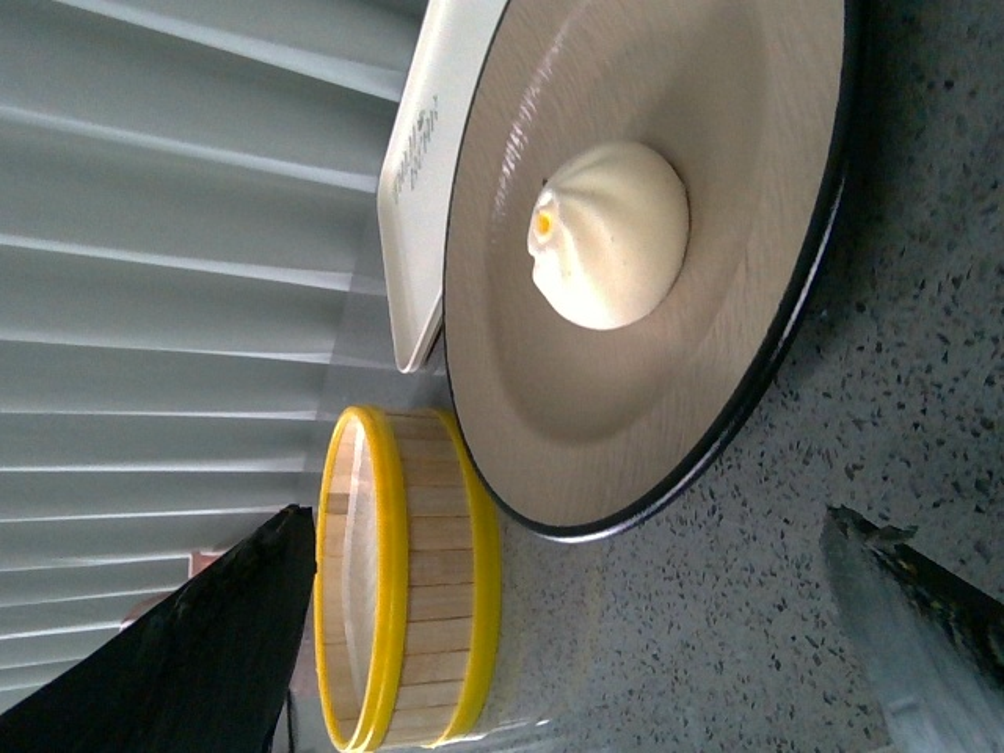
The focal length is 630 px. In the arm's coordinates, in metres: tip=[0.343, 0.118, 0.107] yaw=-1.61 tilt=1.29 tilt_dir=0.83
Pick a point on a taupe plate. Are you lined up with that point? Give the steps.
Taupe plate: pixel (587, 424)
Where the gripper would land, going straight down: (934, 517)
Gap right in the picture ≈ -0.093 m
Gap up in the picture ≈ 0.025 m
Picture right, in the arm's axes = (cos(yaw), sin(yaw)) = (cos(-1.61), sin(-1.61)) = (-0.039, -0.999)
Picture up, in the arm's axes = (-sin(yaw), cos(yaw)) = (0.999, -0.039)
Move = gap right × picture right + gap up × picture up = -0.093 × (-0.039, -0.999) + 0.025 × (0.999, -0.039) = (0.029, 0.092) m
Goal = tip + move = (0.343, 0.118) + (0.029, 0.092) = (0.372, 0.210) m
Length of the move = √(0.029² + 0.092²) = 0.096 m
Lined up (within 0.02 m)? 0.096 ≥ 0.02, so no
